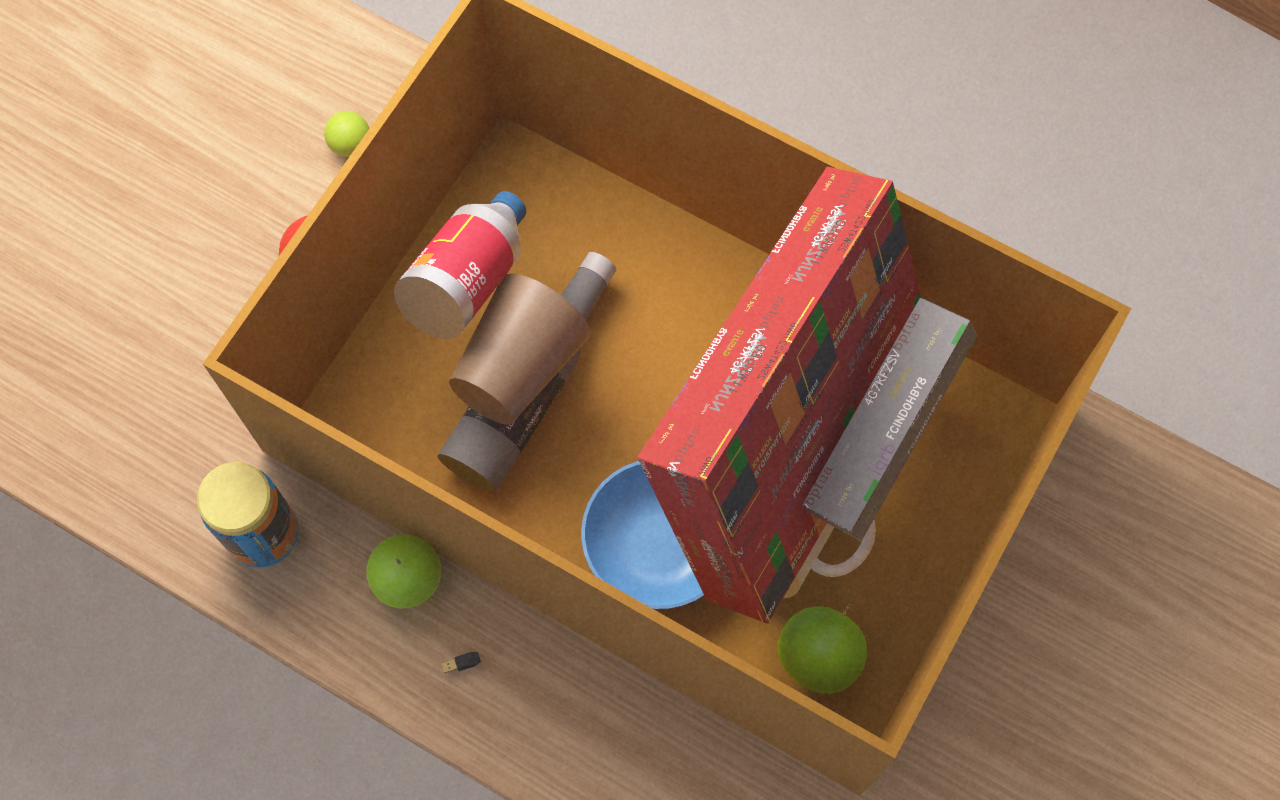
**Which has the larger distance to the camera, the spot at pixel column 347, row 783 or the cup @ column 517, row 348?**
the spot at pixel column 347, row 783

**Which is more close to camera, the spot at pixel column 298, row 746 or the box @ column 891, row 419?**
the box @ column 891, row 419

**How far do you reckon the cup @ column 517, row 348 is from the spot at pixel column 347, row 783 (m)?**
0.95 m

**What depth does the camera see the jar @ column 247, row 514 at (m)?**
1.41 m

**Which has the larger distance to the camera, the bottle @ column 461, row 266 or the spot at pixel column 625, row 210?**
the spot at pixel column 625, row 210

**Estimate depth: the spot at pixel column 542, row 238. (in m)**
1.61 m

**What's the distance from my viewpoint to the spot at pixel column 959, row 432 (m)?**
1.55 m

